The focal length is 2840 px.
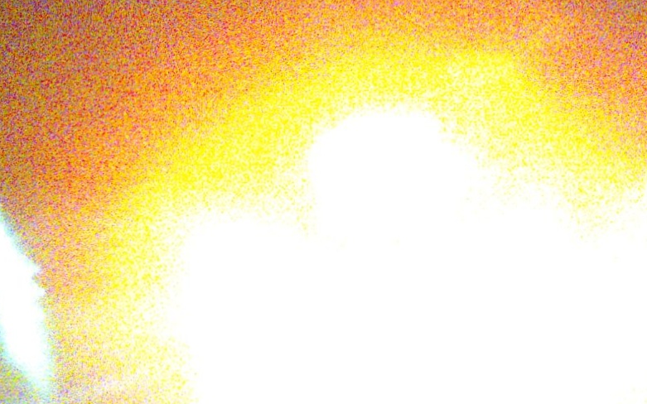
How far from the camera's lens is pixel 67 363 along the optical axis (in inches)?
748

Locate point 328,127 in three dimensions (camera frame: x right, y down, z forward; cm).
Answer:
(2, -31, 1178)

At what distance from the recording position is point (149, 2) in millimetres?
74338

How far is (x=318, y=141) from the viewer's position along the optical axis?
1176cm

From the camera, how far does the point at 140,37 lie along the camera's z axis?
75.1 m

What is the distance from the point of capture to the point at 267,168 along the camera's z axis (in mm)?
12063

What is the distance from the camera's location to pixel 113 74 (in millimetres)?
75456

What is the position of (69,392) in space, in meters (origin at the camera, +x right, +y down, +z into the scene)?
(-1.55, 1.16, 17.49)

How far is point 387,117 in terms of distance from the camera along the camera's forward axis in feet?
39.1

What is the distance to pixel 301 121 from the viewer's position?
38.8ft

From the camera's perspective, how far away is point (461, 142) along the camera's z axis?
12.1 metres
